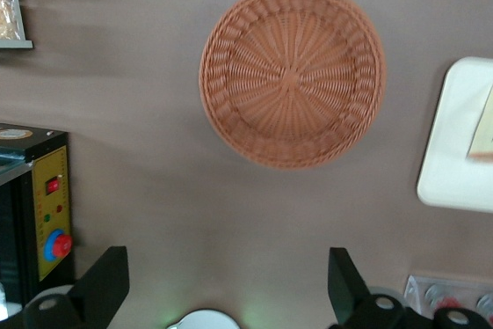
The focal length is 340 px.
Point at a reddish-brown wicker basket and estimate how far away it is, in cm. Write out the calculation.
Position in the image: (293, 72)
Edges: (199, 75), (385, 75)
Span in the image = 385 - 199 = 186 px
True span ≈ 29.0 cm
Depth = focal length × true span / span in the image = 340 × 29.0 / 186 = 53.0 cm
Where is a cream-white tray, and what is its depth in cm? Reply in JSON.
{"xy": [458, 182], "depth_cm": 62.7}
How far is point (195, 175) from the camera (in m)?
0.654
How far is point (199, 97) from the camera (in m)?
0.611
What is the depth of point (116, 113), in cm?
62.8
